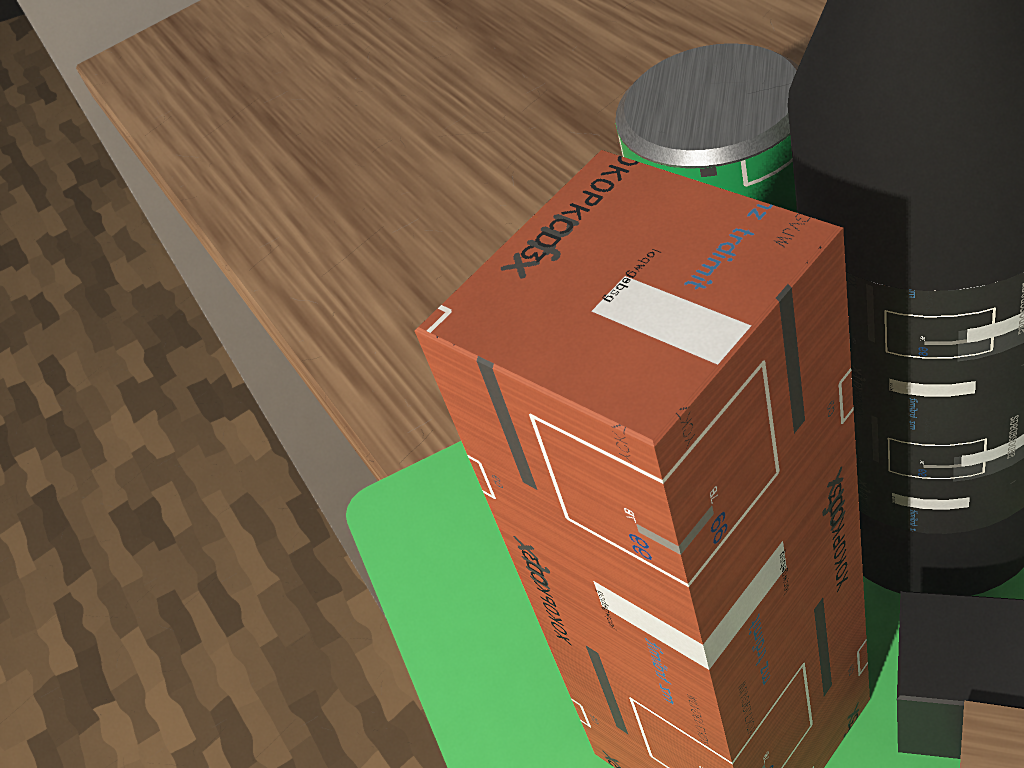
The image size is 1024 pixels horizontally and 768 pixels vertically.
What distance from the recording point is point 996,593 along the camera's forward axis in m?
0.419

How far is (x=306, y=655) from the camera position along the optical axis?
1.575 m

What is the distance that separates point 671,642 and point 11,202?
8.091ft

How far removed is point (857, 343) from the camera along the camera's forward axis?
13.59 inches

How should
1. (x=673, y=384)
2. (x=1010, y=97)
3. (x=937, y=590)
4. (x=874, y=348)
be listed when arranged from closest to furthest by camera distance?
(x=673, y=384) → (x=1010, y=97) → (x=874, y=348) → (x=937, y=590)

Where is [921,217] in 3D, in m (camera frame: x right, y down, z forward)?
(0.100, -0.041, 0.299)

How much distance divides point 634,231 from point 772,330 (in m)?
0.040

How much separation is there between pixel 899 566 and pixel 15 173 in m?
2.487

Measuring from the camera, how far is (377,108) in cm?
71.7

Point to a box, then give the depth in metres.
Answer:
(672, 462), 0.236 metres

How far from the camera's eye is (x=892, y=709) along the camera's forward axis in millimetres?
401

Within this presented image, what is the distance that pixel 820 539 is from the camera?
0.313 metres

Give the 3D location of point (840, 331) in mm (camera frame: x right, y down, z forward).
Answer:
(73, -12, 273)

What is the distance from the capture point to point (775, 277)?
24.9 centimetres

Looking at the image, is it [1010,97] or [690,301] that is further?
[1010,97]

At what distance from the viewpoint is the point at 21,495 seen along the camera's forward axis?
190.1cm

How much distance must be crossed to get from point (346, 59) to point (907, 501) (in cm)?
50.1

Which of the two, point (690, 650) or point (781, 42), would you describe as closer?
point (690, 650)
